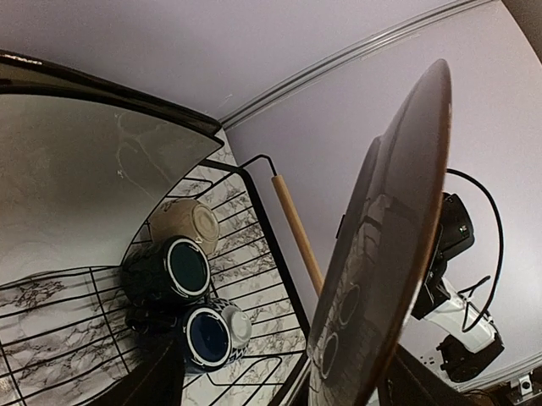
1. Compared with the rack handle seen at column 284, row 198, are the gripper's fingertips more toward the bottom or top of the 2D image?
Bottom
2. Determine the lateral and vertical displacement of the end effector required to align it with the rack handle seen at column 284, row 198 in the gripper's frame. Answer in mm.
Right 11 millimeters, down 82 millimeters
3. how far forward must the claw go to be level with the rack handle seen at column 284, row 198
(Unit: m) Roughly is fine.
0.34 meters
